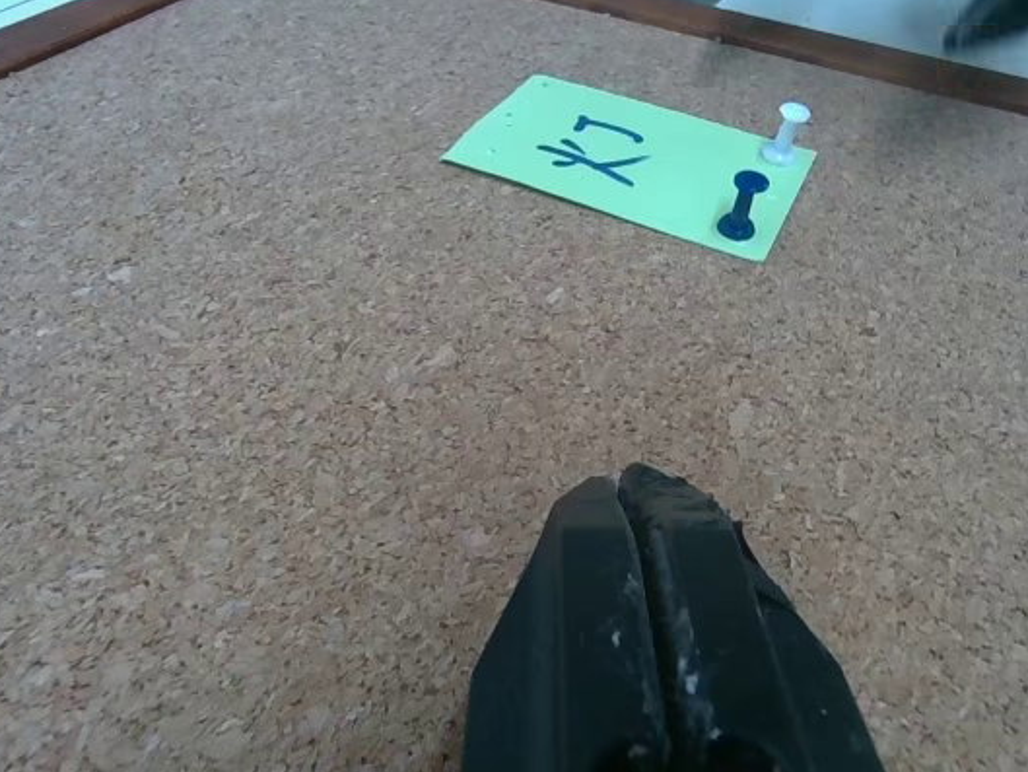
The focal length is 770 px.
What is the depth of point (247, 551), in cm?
9.9
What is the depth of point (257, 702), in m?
0.087
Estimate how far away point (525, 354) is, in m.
0.126
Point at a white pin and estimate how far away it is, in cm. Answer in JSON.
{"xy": [786, 135], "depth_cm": 16.9}
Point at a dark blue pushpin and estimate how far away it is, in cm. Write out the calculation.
Location: (741, 205)
Endpoints: (732, 240), (753, 171)
Size in the image = sqrt((753 - 732)^2 + (240 - 171)^2) = 72 px
Physical size: about 1.4 cm
Depth = focal length * physical size / size in the image = 770 * 1.4 / 72 = 15.0 cm
